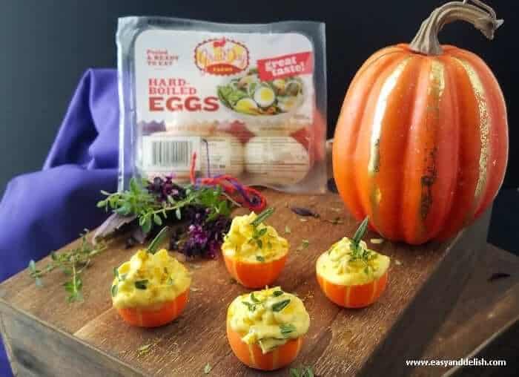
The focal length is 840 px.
Question: Compute the depth of the red string in camera coordinates.
Answer: ~0.629 m.

Question: Range to the small orange vegetable cup near (261, 358)?
Answer: ~0.457 m.

Question: Planning a pinch grasp: is the hard-boiled egg in package near (222, 102) narrower than the 0.077 m finger gap?
Answer: No.

Question: So how far away from us is the hard-boiled egg in package near (222, 102) in this picture?
Answer: ~0.644 m.

